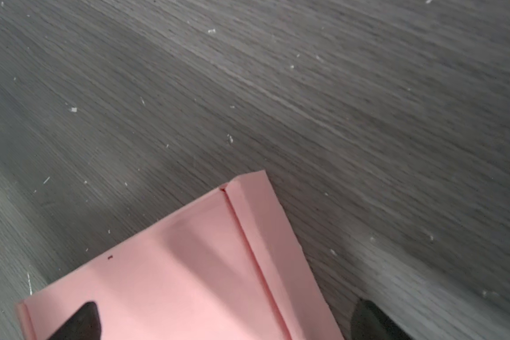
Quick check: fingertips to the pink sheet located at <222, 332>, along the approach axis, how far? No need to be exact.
1 centimeter ahead.
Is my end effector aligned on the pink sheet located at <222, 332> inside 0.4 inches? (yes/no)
No.
